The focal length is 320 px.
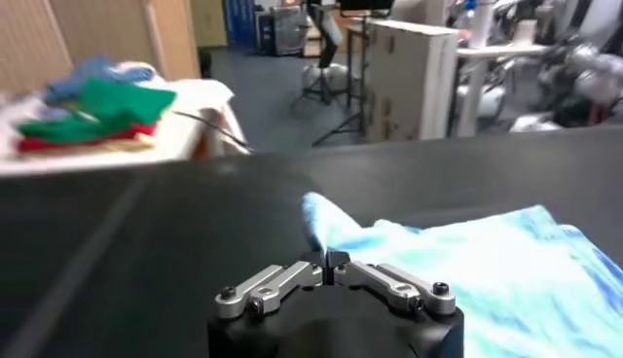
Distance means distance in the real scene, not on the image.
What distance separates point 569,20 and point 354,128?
1511 millimetres

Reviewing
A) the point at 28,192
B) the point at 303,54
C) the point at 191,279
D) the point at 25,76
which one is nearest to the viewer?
the point at 191,279

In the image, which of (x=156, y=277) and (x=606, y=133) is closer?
(x=156, y=277)

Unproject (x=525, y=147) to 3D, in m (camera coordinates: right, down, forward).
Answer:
(0.345, -0.053, 0.514)

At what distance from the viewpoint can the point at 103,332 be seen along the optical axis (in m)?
0.259

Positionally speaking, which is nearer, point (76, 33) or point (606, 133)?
point (606, 133)

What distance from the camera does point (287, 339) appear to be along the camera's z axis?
13.4 cm

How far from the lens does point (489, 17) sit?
4.061 ft

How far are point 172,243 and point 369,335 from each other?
28.1 cm

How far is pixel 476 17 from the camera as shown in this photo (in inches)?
48.59

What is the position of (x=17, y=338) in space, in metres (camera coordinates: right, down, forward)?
(-0.239, 0.128, 0.258)

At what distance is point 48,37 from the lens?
1.671m

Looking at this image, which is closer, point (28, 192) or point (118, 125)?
point (28, 192)

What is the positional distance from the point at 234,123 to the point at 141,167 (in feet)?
2.064

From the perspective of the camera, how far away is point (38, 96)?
902 millimetres

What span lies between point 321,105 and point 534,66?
2830mm

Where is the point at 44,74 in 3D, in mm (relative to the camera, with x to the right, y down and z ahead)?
(-1448, -572, 1714)

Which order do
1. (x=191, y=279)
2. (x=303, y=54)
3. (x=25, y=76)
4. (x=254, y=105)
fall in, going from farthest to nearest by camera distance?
(x=303, y=54) > (x=254, y=105) > (x=25, y=76) > (x=191, y=279)

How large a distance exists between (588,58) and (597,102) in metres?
0.517

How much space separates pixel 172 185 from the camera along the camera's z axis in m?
0.453

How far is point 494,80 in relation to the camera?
80.16 inches

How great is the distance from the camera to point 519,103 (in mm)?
3160

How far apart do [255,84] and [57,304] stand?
4252 mm
